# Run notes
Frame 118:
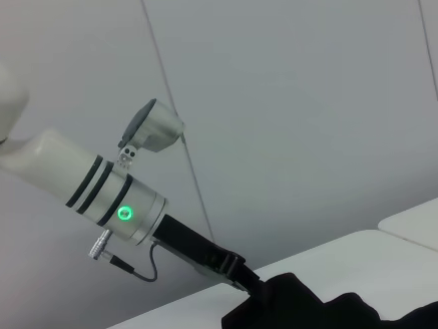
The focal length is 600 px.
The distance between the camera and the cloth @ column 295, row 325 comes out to 59 centimetres.
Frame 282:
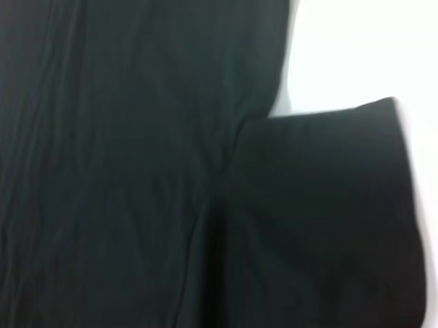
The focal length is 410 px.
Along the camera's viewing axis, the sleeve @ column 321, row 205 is 21 centimetres out.
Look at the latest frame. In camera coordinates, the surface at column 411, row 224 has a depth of 19 centimetres.
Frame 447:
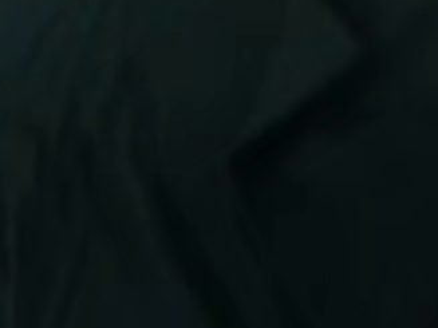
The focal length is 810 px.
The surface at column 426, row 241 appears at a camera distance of 25 centimetres.
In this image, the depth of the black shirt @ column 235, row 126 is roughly 31 centimetres.
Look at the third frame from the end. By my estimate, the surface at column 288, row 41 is 86 centimetres from the camera.
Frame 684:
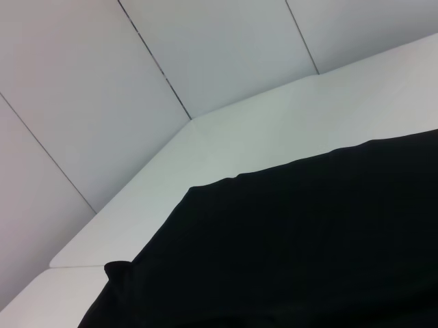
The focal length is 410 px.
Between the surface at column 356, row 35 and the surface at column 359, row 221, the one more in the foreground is the surface at column 359, row 221.
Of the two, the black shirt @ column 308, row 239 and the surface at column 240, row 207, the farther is the surface at column 240, row 207.
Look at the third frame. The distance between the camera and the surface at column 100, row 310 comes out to 32 centimetres.
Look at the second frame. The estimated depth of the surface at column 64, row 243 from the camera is 32 centimetres.
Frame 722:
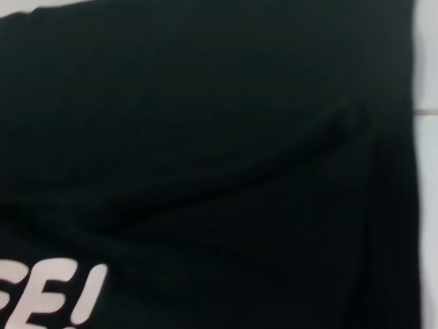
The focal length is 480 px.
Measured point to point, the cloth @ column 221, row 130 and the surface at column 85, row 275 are 13 centimetres apart.
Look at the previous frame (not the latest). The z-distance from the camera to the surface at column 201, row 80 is 110 centimetres.
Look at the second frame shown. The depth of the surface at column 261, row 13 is 27 centimetres.
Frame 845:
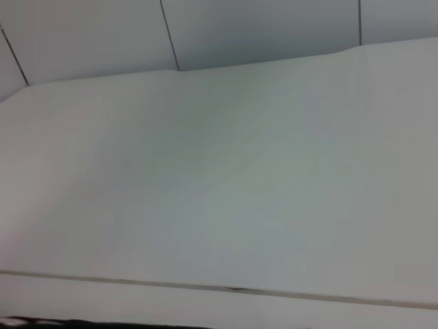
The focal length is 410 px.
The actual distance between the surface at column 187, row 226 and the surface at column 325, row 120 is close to 26 centimetres.
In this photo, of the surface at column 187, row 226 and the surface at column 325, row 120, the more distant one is the surface at column 325, row 120.
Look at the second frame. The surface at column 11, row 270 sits 35 centimetres from the camera.
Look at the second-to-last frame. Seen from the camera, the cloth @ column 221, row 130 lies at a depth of 34 centimetres.
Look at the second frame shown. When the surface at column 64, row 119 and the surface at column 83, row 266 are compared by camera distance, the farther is the surface at column 64, row 119.
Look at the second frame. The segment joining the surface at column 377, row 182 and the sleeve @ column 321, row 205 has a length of 3 centimetres.
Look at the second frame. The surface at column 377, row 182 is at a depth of 20 centimetres.
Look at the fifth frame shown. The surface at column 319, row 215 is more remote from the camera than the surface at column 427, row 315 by 5 centimetres.
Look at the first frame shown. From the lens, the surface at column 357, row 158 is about 91 centimetres away.
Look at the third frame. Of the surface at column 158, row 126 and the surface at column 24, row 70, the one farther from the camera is the surface at column 24, row 70.
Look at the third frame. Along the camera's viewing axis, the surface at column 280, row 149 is 30 centimetres out.
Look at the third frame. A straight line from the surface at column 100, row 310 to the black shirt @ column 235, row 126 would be 9 centimetres long.
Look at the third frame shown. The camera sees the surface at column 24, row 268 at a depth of 36 centimetres.
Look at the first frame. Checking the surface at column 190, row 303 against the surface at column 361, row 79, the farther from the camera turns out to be the surface at column 361, row 79.
